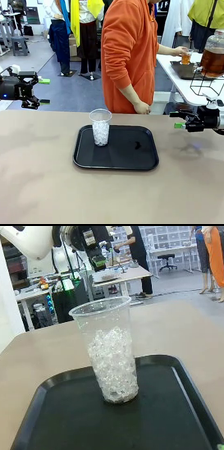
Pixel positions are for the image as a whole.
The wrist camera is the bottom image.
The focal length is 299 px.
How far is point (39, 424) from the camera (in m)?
0.43
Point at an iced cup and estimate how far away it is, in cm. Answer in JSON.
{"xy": [112, 353], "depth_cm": 39.9}
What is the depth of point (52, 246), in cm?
77.3
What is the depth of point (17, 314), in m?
2.10
